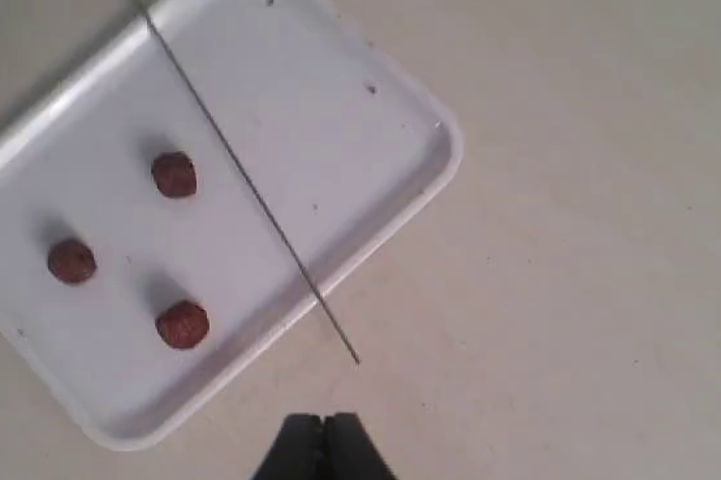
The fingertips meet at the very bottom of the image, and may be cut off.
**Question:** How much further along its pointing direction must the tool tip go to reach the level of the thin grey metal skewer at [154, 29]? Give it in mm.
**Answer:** 327 mm

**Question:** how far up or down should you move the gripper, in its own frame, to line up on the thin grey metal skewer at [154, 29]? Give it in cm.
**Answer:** 8.1 cm up

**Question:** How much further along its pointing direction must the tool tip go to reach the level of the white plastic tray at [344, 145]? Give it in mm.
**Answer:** 279 mm

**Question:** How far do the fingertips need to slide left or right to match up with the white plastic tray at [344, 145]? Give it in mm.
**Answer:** 17 mm right

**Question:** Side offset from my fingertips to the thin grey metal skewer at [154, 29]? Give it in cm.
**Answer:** 9.9 cm left

